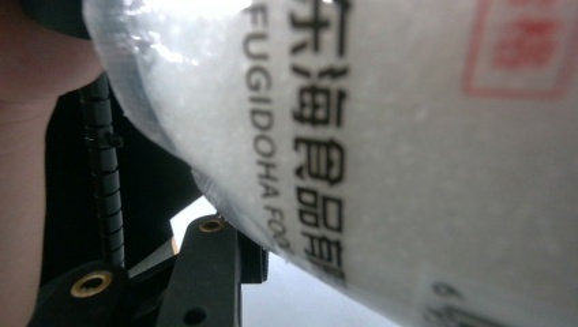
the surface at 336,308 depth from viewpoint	22.0 centimetres
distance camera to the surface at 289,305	23.8 centimetres
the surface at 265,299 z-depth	25.2 centimetres
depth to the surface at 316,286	23.8 centimetres
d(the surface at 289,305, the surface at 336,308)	4.0 centimetres
